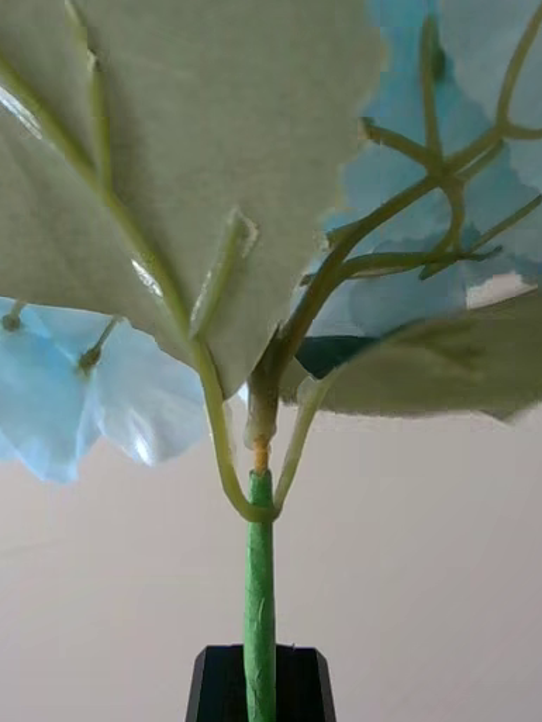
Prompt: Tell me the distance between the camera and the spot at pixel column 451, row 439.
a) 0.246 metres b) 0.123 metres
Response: a

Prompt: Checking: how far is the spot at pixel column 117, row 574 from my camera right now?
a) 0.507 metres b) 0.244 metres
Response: b

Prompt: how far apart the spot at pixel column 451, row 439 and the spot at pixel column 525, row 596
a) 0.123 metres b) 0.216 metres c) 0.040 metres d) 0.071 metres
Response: d

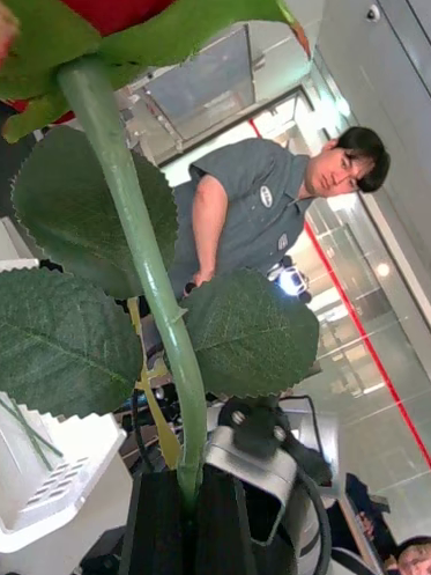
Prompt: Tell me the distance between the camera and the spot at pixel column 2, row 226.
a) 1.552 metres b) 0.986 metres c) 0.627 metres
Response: b

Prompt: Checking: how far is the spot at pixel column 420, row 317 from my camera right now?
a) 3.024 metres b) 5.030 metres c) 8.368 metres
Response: b

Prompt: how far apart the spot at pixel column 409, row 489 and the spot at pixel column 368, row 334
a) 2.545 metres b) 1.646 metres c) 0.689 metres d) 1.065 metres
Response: b

